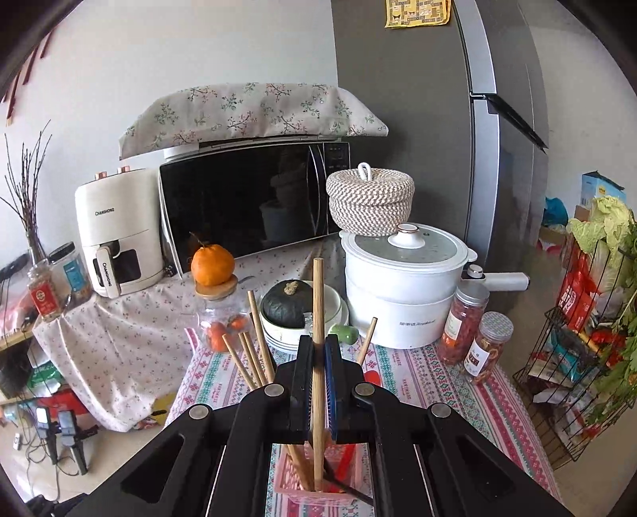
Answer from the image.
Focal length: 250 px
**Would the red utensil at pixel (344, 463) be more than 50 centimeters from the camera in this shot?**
No

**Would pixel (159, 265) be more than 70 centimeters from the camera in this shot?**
No

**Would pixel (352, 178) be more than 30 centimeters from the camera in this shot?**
Yes

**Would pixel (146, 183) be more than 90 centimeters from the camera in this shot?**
No

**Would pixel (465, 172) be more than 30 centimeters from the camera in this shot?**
Yes

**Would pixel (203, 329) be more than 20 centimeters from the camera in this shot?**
Yes

